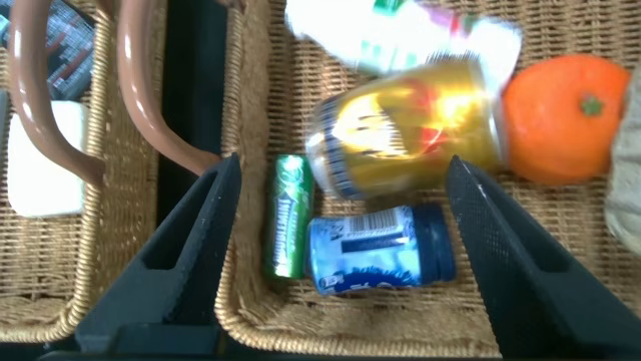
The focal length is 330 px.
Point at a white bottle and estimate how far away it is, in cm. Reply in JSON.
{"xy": [402, 36], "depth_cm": 19.4}
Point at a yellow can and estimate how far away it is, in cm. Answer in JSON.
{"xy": [411, 126], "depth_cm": 16.6}
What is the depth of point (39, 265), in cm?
25.6
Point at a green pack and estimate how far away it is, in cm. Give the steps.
Position in the image: (288, 215)
Edges: (284, 277), (294, 154)
Apparent span = sqrt((294 - 284)^2 + (277 - 154)^2) = 123 px
Actual span ≈ 8.4 cm
Distance from the camera = focal length * actual span / apparent span = 330 * 8.4 / 123 = 22.5 cm
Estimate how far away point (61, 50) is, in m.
0.249
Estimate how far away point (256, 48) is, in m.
0.223
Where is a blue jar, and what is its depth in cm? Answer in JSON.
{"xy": [379, 249], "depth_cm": 18.7}
